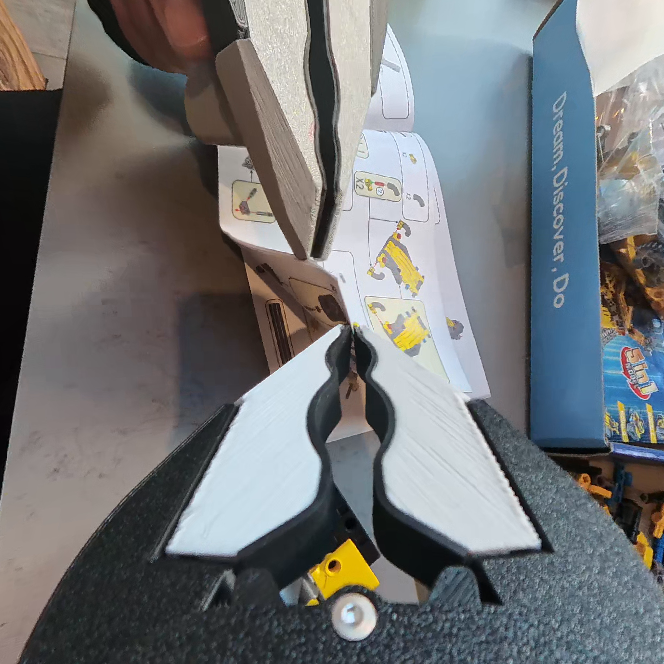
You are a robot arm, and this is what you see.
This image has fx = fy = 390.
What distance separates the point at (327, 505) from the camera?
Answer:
6.9 cm
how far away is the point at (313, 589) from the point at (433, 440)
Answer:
11.1 cm
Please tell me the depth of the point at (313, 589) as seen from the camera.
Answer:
15.1 cm
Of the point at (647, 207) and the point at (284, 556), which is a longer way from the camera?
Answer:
the point at (647, 207)
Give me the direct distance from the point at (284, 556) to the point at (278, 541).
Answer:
0.4 cm
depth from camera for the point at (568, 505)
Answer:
6.6 cm
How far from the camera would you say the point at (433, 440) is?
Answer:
8.2 cm
